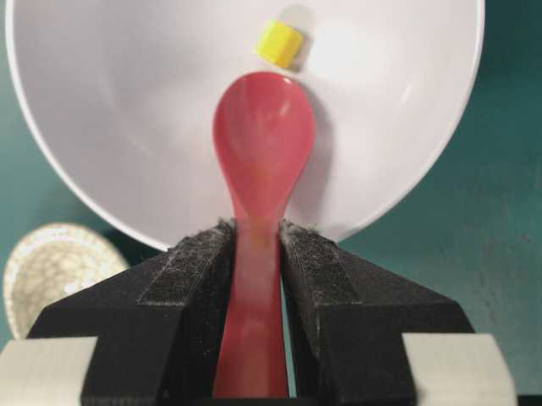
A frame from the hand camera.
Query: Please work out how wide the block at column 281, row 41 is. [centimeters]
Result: Approximately 1.6cm.
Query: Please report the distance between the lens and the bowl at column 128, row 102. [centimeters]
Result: Its depth is about 20.7cm.
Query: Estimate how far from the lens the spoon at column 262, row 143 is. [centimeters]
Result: The spoon at column 262, row 143 sits about 19.1cm away.
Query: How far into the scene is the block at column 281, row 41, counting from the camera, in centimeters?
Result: 19.9cm from the camera.
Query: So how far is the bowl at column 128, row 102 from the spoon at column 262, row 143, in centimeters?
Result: I get 5.5cm.
